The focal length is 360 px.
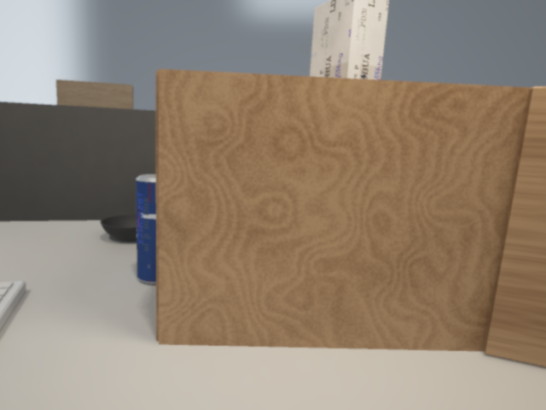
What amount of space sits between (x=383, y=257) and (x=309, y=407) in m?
0.137

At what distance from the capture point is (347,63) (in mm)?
543

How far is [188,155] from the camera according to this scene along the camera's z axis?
0.948 ft

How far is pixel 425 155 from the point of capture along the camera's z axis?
312 millimetres

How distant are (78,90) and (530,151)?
2.490m

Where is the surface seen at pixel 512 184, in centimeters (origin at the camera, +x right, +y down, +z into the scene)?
(20.2, -1.7, 32.5)

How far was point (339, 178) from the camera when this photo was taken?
1.007 ft

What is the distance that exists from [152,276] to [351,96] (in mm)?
308

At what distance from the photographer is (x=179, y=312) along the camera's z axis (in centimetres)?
31.3

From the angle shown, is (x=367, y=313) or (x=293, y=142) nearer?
(x=293, y=142)

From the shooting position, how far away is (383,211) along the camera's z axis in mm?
317

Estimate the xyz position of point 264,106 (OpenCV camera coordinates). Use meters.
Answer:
(-0.007, -0.079, 0.289)

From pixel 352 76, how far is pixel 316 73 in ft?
0.265

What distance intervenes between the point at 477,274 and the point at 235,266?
0.704 feet

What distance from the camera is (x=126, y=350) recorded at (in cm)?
30.3

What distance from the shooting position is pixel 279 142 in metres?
0.296

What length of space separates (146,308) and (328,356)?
195 millimetres

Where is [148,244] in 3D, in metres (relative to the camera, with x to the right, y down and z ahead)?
(-0.151, 0.048, 0.427)

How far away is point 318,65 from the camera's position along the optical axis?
1.976ft
